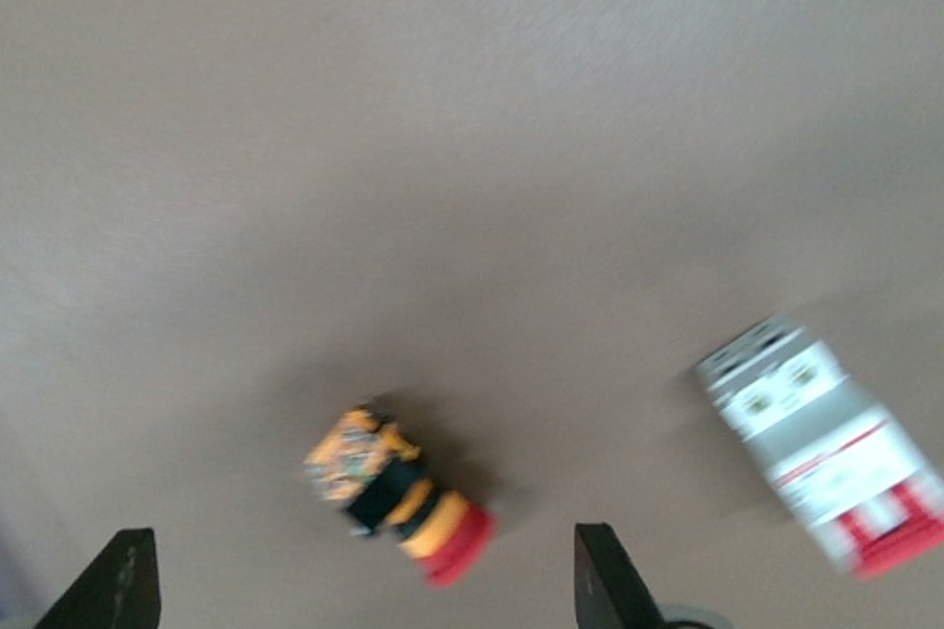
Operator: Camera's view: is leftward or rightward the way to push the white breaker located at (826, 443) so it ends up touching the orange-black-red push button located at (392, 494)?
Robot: Leftward.
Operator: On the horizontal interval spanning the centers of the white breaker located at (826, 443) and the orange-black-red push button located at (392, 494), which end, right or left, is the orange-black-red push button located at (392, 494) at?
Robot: Left.
